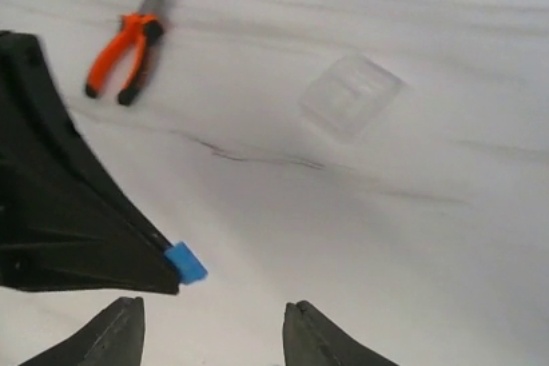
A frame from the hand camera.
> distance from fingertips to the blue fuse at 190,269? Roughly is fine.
80 millimeters
